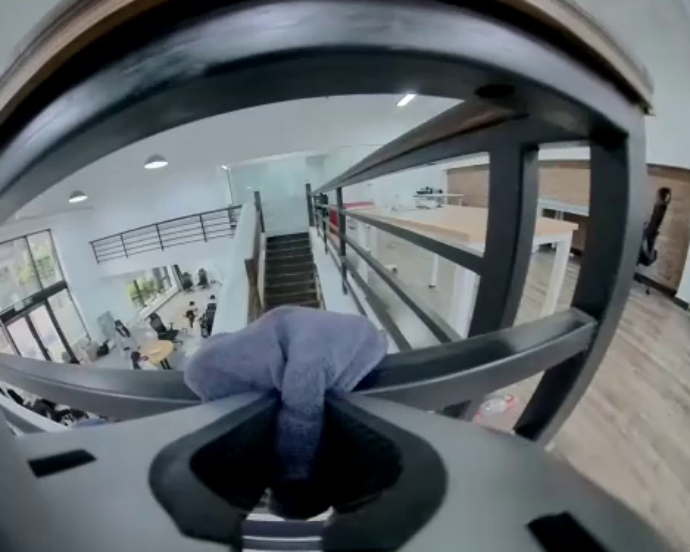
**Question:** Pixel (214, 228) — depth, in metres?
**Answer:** 5.62

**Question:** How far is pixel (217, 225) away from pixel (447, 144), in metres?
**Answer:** 6.67

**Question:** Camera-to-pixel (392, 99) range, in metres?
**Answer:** 5.01

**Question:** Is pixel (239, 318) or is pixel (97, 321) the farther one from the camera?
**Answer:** pixel (97, 321)

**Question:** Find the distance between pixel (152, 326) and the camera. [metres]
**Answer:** 4.70

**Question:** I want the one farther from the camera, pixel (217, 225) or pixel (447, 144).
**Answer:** pixel (217, 225)

